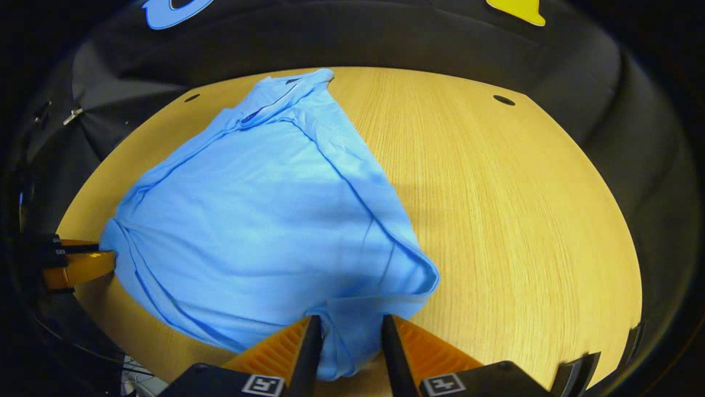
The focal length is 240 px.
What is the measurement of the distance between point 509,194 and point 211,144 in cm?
38.3

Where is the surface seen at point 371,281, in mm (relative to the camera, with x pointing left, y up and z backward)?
(-13, -65, -150)

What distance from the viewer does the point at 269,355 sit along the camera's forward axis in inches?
3.14

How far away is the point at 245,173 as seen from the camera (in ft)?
0.78

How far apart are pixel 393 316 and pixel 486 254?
94 millimetres

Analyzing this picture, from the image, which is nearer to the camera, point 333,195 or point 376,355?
point 376,355

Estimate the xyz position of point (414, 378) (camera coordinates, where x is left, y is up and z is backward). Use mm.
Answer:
(-25, -79, -63)

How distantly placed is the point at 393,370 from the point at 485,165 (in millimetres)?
245

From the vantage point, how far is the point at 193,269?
6.09 inches

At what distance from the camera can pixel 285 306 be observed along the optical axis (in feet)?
0.46

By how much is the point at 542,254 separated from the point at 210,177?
1.175 ft

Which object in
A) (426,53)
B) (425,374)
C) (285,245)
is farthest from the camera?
(426,53)

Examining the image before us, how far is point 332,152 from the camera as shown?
249 millimetres

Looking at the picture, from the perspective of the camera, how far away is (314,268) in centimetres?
15.9

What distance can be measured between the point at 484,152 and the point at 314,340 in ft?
0.93

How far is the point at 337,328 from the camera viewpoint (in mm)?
123

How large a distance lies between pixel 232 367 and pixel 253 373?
0.035 ft

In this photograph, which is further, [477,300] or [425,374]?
[477,300]

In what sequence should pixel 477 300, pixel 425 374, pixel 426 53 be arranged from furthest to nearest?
pixel 426 53, pixel 477 300, pixel 425 374

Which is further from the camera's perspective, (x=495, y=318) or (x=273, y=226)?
(x=273, y=226)

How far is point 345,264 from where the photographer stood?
0.527ft

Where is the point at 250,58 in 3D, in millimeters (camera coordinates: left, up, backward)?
(293, 476, -516)

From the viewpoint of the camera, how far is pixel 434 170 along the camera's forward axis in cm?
22.7
